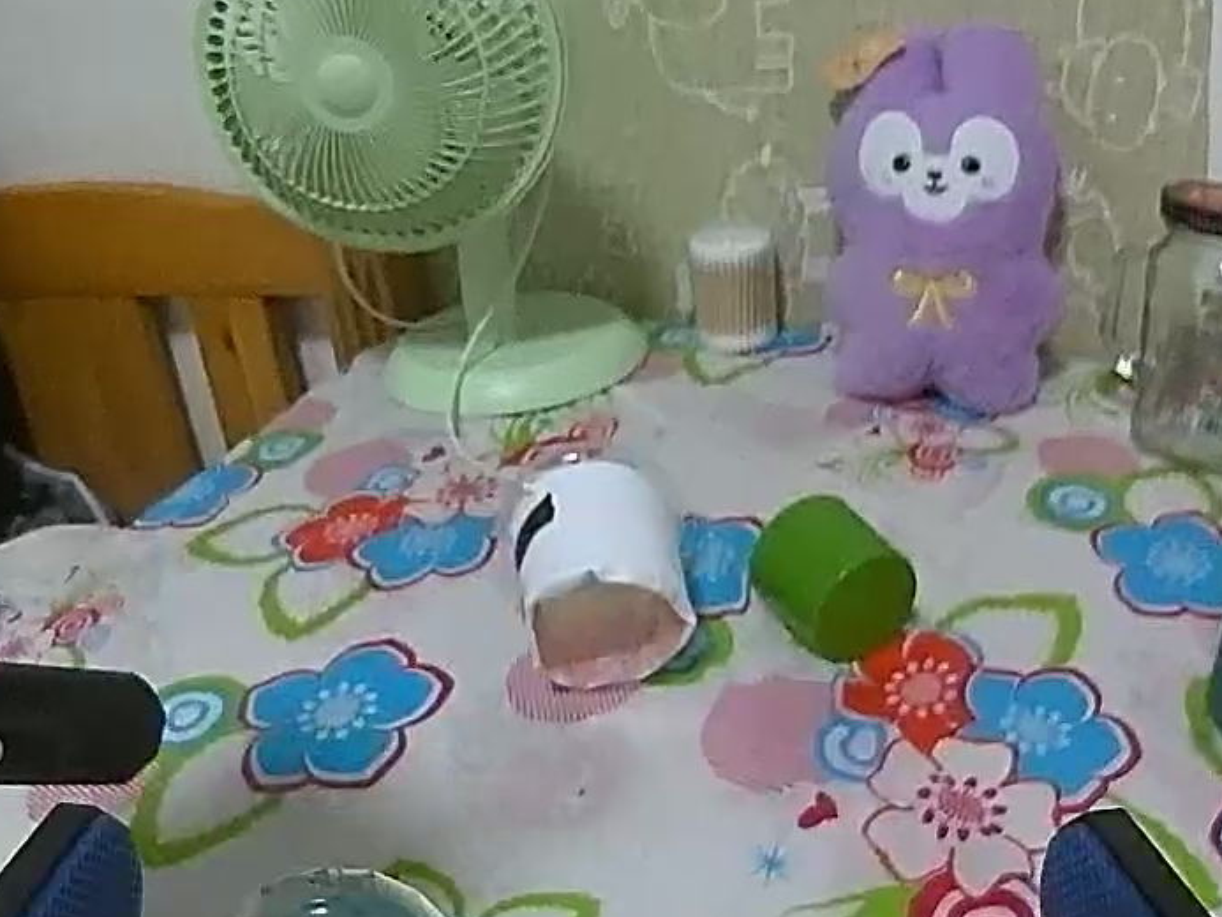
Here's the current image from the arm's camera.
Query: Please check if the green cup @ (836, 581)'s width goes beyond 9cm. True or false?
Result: False
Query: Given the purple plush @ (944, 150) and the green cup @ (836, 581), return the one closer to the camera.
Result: The green cup
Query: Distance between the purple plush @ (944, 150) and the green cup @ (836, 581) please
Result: 300mm
